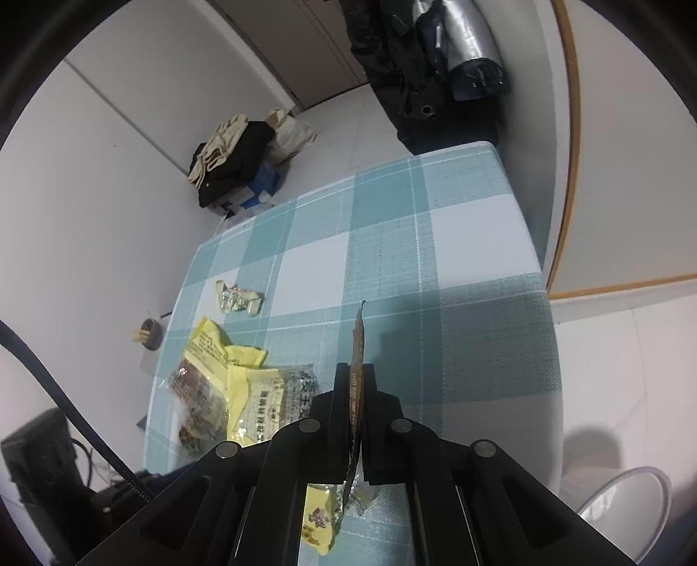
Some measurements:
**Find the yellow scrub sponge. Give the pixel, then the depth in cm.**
I'd need a view that shows the yellow scrub sponge, and this one doesn't.

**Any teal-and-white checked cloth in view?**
yes

